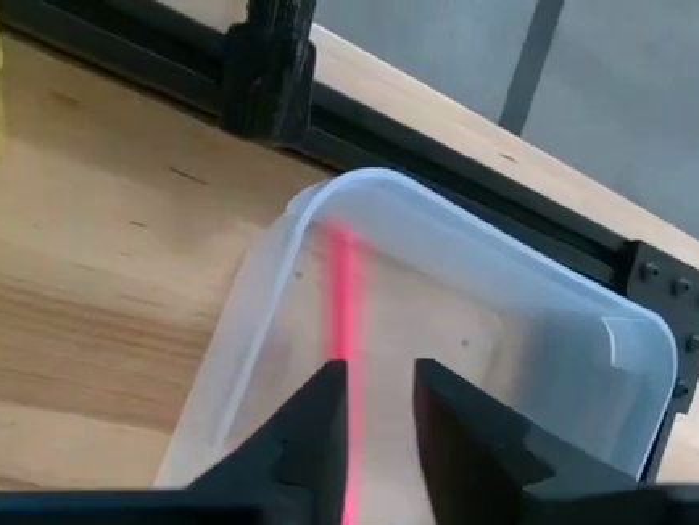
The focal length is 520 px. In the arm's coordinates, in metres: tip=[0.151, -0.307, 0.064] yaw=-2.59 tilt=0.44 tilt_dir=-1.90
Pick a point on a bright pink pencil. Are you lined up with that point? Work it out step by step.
Bright pink pencil: pixel (343, 305)
Where the gripper would land: (291, 328)
Error right in the image ~ 0.019 m
Error up in the image ~ 0.007 m
Image right, in the arm's axes = (cos(yaw), sin(yaw)) = (cos(-2.59), sin(-2.59)) = (-0.852, -0.524)
Image up, in the arm's axes = (-sin(yaw), cos(yaw)) = (0.524, -0.852)
Move = error right * image right + error up * image up = 0.019 * (-0.852, -0.524) + 0.007 * (0.524, -0.852) = (-0.013, -0.016) m
Goal = tip + move = (0.151, -0.307) + (-0.013, -0.016) = (0.138, -0.323) m
Length of the move = sqrt((-0.013)**2 + (-0.016)**2) = 0.021 m
Lined up (within 0.02 m)? 0.021 >= 0.02, so no
